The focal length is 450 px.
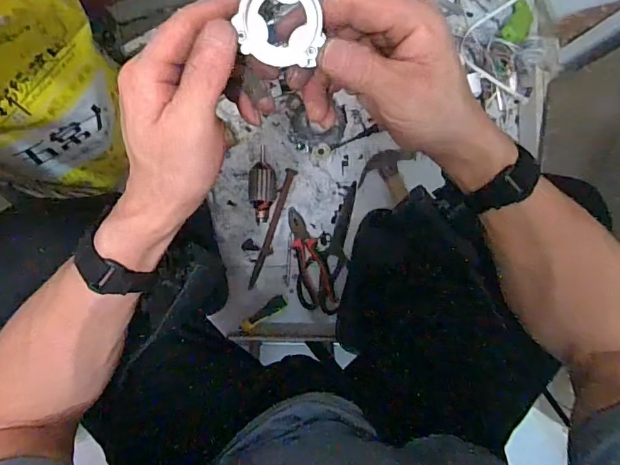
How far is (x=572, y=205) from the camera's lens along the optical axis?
1.110ft

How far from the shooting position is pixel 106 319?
328mm

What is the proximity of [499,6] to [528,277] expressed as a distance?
0.78 meters

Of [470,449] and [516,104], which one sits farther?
[516,104]

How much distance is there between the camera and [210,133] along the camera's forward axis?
10.00 inches

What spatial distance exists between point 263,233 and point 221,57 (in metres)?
0.65

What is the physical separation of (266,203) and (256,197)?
0.079 feet

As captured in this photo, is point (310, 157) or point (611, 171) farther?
point (310, 157)

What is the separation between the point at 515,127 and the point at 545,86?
3.66 inches

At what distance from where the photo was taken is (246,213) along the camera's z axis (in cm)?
90.5

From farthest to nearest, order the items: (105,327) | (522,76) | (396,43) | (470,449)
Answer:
(522,76) > (470,449) > (105,327) > (396,43)

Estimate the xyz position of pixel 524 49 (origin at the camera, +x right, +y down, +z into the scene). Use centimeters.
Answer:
(40.6, -34.7, 87.3)

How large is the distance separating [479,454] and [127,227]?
355 mm

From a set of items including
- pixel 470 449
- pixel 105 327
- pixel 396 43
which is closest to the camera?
pixel 396 43

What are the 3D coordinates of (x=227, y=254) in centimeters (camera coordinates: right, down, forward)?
(-16.7, 4.5, 90.2)

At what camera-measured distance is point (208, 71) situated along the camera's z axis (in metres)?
0.24

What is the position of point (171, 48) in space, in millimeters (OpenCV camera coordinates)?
(-75, -100, 243)

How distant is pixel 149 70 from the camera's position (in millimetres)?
241

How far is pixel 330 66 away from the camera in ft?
0.85

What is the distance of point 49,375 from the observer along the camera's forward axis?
0.32 meters

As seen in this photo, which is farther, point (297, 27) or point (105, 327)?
point (105, 327)

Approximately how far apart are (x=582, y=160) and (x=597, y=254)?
472 millimetres

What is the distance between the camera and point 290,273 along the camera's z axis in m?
0.91
